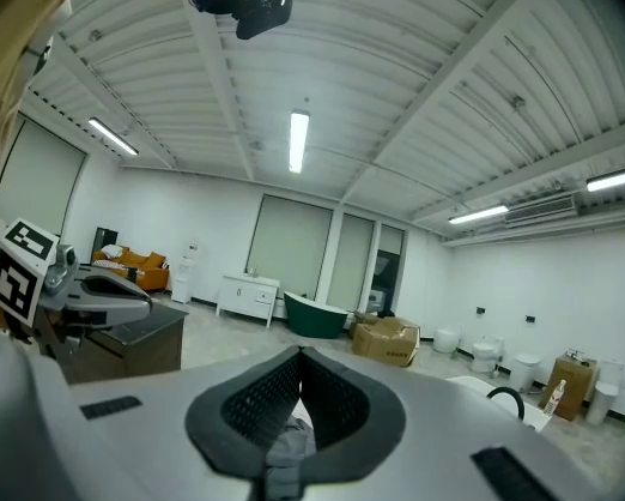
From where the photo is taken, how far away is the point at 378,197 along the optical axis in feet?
11.402

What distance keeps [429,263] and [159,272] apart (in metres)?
5.984

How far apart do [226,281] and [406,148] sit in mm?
3346

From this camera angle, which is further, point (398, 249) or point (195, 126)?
point (398, 249)

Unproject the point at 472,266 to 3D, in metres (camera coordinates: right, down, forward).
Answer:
(3.656, 0.323, 3.371)

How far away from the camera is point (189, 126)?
2134 millimetres

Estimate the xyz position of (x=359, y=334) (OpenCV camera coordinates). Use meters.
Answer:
(0.733, 1.283, 2.551)

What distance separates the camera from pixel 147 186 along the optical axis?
3.194 metres

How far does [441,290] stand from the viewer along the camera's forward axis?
13.047 feet

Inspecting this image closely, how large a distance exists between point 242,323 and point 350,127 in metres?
3.320

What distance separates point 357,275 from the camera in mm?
3879

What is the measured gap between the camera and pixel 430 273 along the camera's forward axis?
3.977 m

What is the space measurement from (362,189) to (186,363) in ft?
12.272

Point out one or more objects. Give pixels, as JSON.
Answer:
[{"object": "grey cloth", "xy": [284, 445]}]

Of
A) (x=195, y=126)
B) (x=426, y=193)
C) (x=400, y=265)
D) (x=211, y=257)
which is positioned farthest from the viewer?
(x=400, y=265)

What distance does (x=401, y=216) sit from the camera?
378.1 cm

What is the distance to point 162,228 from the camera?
320.6cm

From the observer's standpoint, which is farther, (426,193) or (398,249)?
(398,249)
